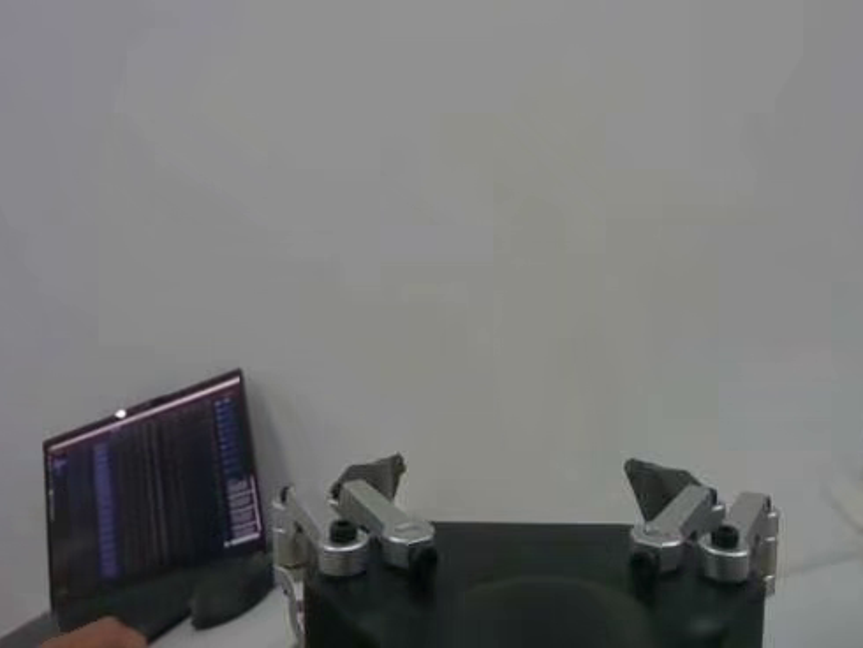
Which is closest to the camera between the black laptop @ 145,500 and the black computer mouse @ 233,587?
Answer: black computer mouse
